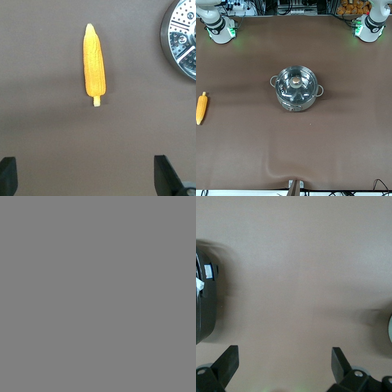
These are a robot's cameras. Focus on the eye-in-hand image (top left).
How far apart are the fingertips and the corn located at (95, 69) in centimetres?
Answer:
41.3cm
